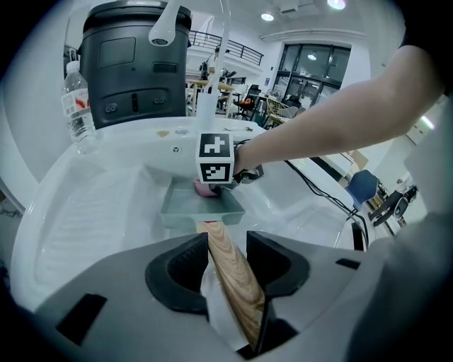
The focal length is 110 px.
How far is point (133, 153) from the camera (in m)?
0.223
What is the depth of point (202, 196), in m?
0.310
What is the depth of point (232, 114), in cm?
320.9
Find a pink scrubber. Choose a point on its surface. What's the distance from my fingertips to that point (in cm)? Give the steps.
Where the fingertips would meet: pixel (234, 229), depth ≈ 11.0 cm
Pink scrubber: pixel (203, 189), depth ≈ 30.3 cm
Ahead = object depth − fingertip depth = 30.3 − 11.0 = 19.3 cm
Right of the fingertips ≈ -7.5 cm
Down from the fingertips ≈ -2.9 cm
Straight-line distance = √(ahead² + right² + down²) = √(19.3² + (-7.5)² + (-2.9)²) = 20.9 cm
